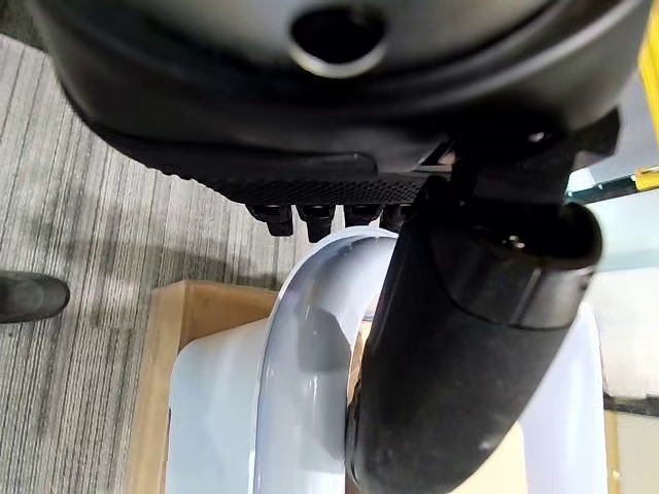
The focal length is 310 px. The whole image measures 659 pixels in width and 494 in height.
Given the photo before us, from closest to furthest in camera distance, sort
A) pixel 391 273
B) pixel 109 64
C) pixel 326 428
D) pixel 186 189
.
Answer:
pixel 109 64 < pixel 391 273 < pixel 326 428 < pixel 186 189

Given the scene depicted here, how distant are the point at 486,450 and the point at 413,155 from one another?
0.068 meters

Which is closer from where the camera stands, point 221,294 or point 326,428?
point 326,428

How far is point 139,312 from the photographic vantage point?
487mm

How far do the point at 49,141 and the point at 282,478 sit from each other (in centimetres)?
57.4

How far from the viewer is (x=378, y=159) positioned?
0.062m

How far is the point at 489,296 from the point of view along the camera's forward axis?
5.5 centimetres

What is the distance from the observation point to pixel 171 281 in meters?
0.519

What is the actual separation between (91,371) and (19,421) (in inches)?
3.56

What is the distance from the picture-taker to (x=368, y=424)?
0.265 feet

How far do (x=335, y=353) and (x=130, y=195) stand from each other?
51.4 cm

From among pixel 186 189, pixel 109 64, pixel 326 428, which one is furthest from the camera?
pixel 186 189

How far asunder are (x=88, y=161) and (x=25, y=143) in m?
0.073

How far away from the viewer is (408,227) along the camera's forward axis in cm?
6.4

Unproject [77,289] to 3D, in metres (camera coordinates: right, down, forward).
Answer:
(-0.379, 0.043, 0.444)

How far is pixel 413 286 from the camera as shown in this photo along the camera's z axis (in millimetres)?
62

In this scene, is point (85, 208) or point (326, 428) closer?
point (326, 428)

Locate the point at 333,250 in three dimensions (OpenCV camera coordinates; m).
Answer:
(-0.005, -0.004, 0.138)

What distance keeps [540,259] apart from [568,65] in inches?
1.11

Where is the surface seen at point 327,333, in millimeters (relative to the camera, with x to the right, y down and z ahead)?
(-6, 29, 123)

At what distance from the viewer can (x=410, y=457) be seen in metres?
0.077

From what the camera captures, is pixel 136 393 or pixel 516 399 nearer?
pixel 516 399

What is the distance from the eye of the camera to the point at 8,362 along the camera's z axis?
0.386 m
